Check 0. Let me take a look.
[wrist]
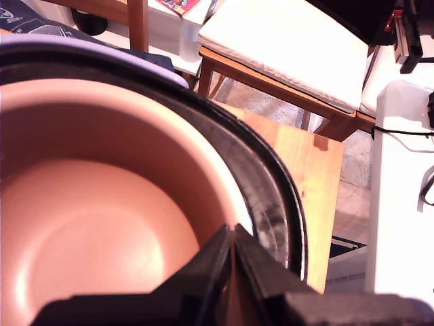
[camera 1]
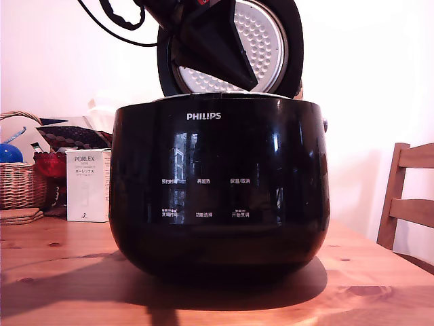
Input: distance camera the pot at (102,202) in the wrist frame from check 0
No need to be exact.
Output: 17 cm
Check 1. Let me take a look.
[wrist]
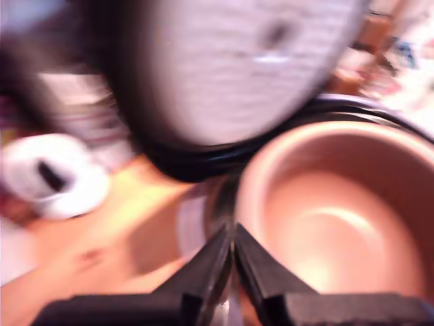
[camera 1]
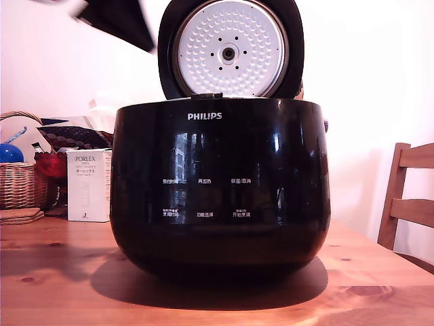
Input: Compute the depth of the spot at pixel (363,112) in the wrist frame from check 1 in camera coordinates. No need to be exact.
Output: 26 cm
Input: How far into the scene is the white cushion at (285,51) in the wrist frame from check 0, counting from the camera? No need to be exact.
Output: 61 cm
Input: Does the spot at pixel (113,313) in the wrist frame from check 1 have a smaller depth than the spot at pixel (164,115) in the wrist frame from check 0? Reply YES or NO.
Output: YES
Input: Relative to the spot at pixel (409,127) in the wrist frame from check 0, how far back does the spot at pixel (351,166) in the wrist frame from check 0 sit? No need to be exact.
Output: 100 cm
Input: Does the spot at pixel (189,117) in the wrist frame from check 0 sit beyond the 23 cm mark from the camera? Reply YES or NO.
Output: NO
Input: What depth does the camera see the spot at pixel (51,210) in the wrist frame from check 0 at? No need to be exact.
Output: 17 cm
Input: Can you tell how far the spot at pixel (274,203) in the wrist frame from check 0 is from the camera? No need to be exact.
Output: 17 cm
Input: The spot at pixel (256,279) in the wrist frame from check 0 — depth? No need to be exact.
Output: 9 cm
